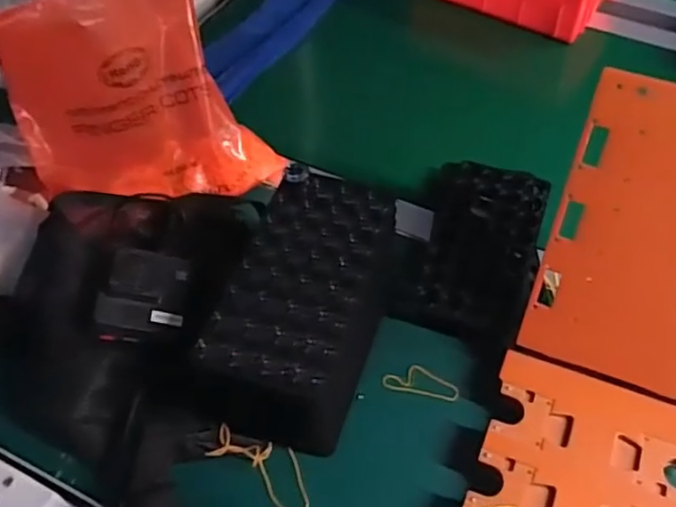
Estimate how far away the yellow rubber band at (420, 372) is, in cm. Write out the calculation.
Endpoints: (382, 376), (460, 391)
Actual size ~ 7.2 cm
Apparent size = sqrt((460 - 382)**2 + (391 - 376)**2) = 79 px
Focal length ~ 620 px
Depth = focal length * actual size / apparent size = 620 * 7.2 / 79 = 56.5 cm
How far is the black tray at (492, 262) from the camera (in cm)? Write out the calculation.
Endpoints: (493, 166), (463, 334)
Actual size ~ 17.2 cm
Apparent size = sqrt((493 - 463)**2 + (334 - 166)**2) = 171 px
Depth = focal length * actual size / apparent size = 620 * 17.2 / 171 = 62.4 cm
